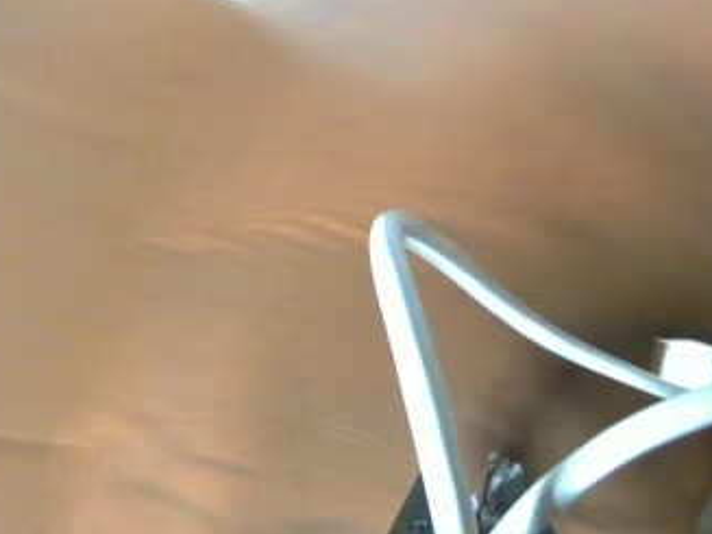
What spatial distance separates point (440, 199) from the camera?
0.42 metres

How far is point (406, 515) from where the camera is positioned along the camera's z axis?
0.08m

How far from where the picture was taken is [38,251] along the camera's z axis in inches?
34.62

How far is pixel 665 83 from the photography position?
0.31 meters

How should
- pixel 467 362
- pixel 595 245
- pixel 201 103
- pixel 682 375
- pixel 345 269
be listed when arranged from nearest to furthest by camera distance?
pixel 682 375
pixel 467 362
pixel 595 245
pixel 345 269
pixel 201 103

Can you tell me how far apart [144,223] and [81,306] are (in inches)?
6.01

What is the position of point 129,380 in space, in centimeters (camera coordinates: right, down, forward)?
(-22.7, 11.6, 75.6)

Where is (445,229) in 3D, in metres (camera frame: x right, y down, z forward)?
(0.053, -0.021, 0.410)

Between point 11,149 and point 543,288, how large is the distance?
0.72 m

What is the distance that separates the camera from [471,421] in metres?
0.28

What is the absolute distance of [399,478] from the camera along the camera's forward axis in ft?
1.28

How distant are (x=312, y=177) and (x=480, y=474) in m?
0.33

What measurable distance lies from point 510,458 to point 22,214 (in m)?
0.76

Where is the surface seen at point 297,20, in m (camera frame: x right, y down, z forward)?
(-0.049, -0.218, 0.640)

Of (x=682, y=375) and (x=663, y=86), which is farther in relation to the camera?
(x=663, y=86)

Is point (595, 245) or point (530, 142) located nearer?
point (595, 245)

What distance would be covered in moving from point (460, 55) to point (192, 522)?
0.41 m

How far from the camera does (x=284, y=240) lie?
562 mm

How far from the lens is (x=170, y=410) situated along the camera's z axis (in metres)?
0.66

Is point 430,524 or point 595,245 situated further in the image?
point 595,245

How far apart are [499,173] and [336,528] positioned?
231 millimetres

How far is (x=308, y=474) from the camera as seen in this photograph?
0.46m

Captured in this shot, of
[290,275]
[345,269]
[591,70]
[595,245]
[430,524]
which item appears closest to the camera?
[430,524]
